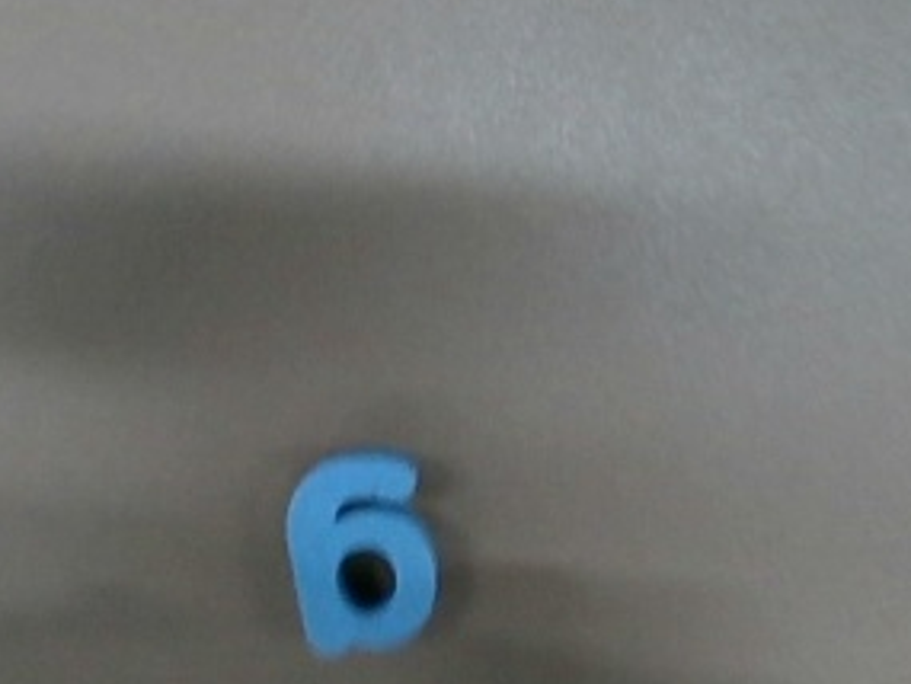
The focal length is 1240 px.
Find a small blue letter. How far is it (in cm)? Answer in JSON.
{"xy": [362, 544], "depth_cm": 20.8}
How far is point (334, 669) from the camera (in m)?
0.22
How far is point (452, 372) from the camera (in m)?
0.21
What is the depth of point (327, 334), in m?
0.21
